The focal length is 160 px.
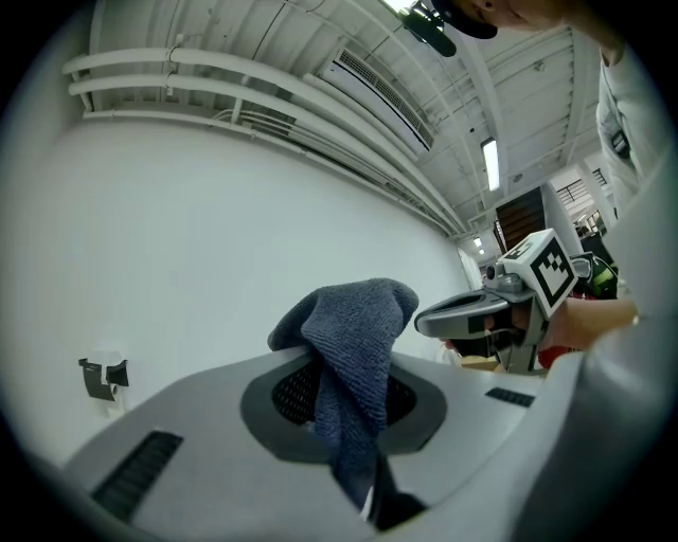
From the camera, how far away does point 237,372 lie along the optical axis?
5.9 cm

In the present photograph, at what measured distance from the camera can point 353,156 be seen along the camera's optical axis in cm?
134.2

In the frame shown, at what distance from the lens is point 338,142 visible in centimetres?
117.4

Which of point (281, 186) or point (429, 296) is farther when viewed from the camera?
point (429, 296)

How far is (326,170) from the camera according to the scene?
1362 mm

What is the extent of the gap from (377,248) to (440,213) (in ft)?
6.226

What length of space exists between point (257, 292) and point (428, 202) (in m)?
2.457

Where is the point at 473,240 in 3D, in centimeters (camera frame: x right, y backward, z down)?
(426.4, -418.2, -83.1)

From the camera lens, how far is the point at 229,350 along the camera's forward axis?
1.743 ft

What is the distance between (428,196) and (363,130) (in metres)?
1.554

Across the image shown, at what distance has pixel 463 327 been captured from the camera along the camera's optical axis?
132 mm

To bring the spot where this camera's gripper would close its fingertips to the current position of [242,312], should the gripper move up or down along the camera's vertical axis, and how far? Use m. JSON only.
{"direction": "down", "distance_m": 0.145}

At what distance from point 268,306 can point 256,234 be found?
376mm

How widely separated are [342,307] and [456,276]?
12.408ft

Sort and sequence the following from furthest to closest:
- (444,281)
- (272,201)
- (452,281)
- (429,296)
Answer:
(452,281) > (444,281) > (429,296) > (272,201)

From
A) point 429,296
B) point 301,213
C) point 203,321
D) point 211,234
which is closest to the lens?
point 203,321

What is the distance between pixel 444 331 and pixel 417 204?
2.721 metres

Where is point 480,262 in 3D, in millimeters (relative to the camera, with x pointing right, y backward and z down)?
(4763, -4354, -166)

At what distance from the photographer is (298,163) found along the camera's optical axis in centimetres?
116.2

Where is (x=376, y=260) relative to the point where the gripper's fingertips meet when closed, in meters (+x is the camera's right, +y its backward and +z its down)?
(0.313, -1.221, -0.104)

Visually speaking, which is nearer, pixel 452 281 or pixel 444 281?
pixel 444 281

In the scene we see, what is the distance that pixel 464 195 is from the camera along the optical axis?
253.2cm

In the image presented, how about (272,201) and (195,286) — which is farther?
(272,201)

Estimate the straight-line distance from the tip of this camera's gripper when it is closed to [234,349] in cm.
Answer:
67.7

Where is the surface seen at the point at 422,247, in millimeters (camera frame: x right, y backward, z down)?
(1203, -2147, -286)

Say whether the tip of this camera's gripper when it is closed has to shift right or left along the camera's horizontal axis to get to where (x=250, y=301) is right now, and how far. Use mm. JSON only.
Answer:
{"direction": "left", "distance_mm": 402}

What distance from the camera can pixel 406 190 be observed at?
1939 mm
